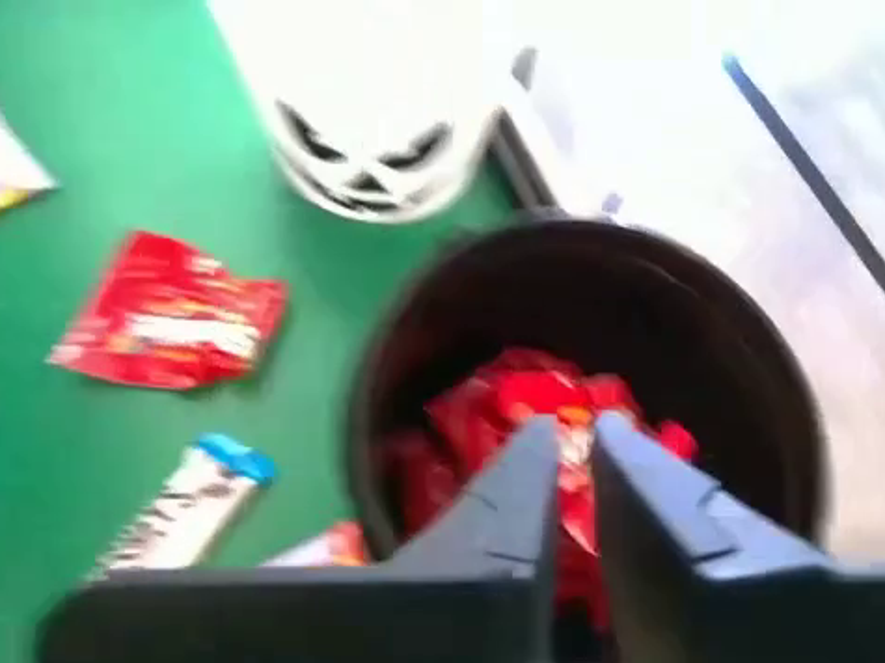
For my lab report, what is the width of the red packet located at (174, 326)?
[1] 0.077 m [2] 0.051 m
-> 1
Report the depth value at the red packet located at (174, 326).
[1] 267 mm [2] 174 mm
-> 1
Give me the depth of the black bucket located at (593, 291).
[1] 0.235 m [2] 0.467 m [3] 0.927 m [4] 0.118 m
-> 1
